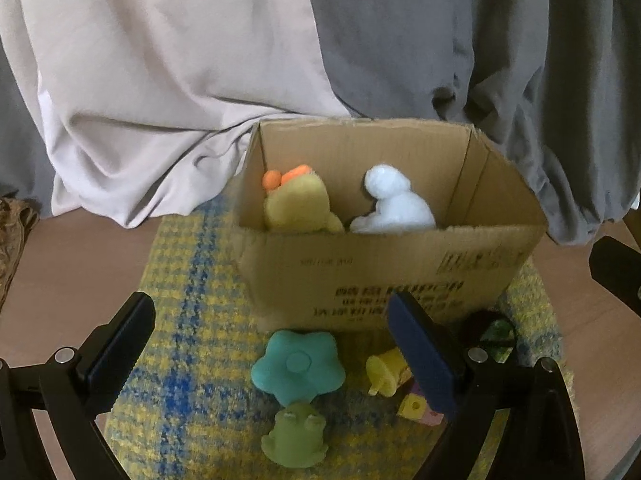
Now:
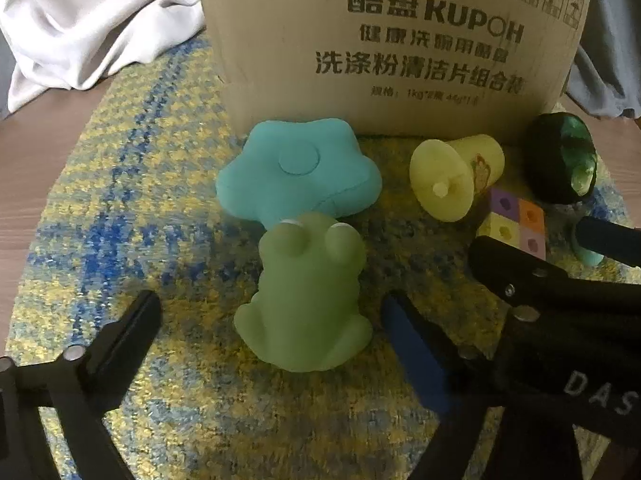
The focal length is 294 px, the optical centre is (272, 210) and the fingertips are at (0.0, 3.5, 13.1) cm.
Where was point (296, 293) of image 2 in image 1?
[291, 440]
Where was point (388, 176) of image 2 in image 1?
[354, 362]
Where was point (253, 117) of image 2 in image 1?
[273, 328]
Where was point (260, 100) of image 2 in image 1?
[277, 322]
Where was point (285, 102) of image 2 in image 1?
[293, 323]
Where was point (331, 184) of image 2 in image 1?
[315, 381]
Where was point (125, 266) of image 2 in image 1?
[194, 407]
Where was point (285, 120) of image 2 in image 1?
[292, 330]
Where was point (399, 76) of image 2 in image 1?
[367, 314]
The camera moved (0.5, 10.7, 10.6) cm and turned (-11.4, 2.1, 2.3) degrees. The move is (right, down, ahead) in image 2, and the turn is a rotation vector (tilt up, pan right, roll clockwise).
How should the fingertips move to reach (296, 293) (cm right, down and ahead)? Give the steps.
In image 1: (291, 440)
Lens distortion: too large to triangulate
Depth by eye ≈ 9.4 cm
Right of the camera = (x − centre x) × depth ÷ focal length = (296 − 272) × 9.4 ÷ 294 = 0.8 cm
Down from the camera = (y − centre y) × depth ÷ focal length = (293 − 210) × 9.4 ÷ 294 = 2.7 cm
From the fingertips = (right, down, depth) − fingertips = (0.8, 2.7, 9.4) − (0.0, 3.5, 13.1) = (0.8, -0.8, -3.7) cm
Between the fingers? maybe
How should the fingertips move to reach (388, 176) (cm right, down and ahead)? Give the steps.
In image 1: (354, 362)
Lens distortion: too large to triangulate
Depth by eye ≈ 15.7 cm
Right of the camera ≈ 6.6 cm
Down from the camera ≈ -2.0 cm
From the fingertips = (right, down, depth) − fingertips = (6.6, -2.0, 15.7) − (0.0, 3.5, 13.1) = (6.6, -5.5, 2.6) cm
Between the fingers? no
